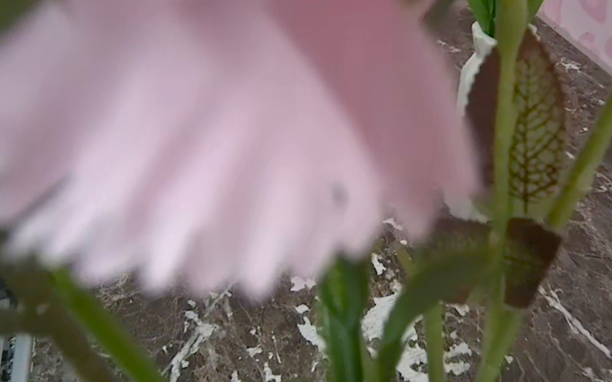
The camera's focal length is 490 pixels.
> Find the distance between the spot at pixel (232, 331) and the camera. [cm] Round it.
42 cm from the camera.
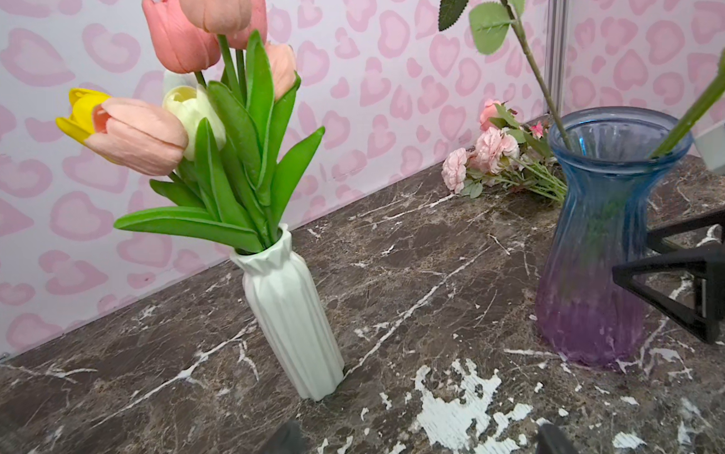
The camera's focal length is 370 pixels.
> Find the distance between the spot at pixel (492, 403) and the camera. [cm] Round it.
35 cm from the camera.
